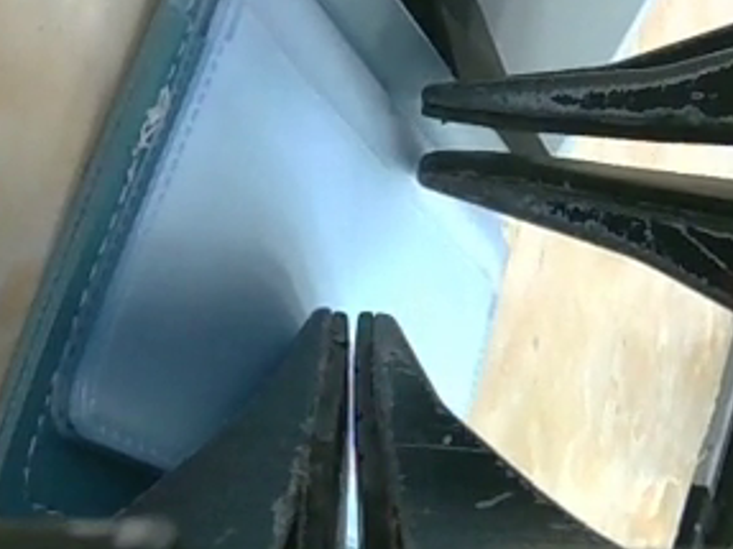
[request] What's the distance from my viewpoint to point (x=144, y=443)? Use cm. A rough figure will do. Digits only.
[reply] 12
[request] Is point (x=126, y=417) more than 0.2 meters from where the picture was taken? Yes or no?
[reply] No.
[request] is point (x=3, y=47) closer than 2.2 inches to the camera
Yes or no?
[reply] No.
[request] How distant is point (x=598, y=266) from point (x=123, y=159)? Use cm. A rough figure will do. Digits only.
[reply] 19
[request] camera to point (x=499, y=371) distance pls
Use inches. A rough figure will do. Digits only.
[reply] 9
